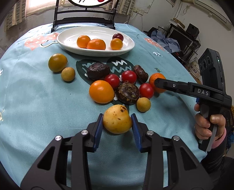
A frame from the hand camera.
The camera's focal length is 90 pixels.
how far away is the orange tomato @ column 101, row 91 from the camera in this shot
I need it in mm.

About 125 millimeters.

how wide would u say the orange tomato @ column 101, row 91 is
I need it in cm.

About 3.5 centimeters.

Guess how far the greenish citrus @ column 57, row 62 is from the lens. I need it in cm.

About 13.7 centimeters.

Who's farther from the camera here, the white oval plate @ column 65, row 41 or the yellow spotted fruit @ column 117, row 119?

The white oval plate.

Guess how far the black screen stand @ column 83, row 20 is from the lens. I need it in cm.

About 36.2 centimeters.

